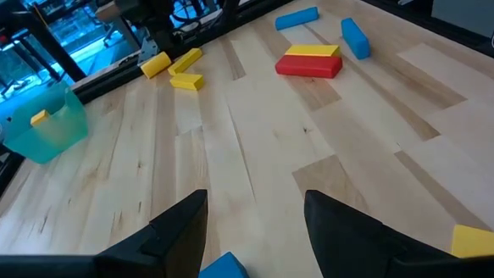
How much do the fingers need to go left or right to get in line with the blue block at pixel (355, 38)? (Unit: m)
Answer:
right 0.146 m
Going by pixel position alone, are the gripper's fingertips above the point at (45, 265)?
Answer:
yes
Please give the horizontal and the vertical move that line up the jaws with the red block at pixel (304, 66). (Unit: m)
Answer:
right 0.086 m, up 0.042 m
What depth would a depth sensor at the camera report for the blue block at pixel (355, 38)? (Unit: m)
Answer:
0.350 m
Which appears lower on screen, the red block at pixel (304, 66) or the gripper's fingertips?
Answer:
the gripper's fingertips
